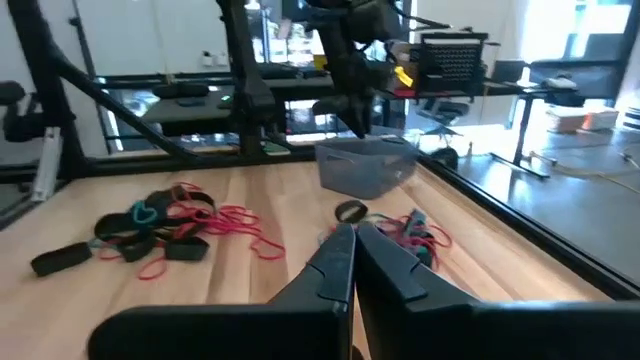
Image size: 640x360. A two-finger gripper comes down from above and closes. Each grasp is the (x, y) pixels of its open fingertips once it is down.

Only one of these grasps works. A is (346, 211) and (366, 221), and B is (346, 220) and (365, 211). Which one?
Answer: A

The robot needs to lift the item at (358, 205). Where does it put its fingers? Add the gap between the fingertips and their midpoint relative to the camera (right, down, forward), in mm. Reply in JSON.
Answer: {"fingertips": [[327, 223], [371, 211]], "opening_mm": 76, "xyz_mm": [35, 52, 479]}

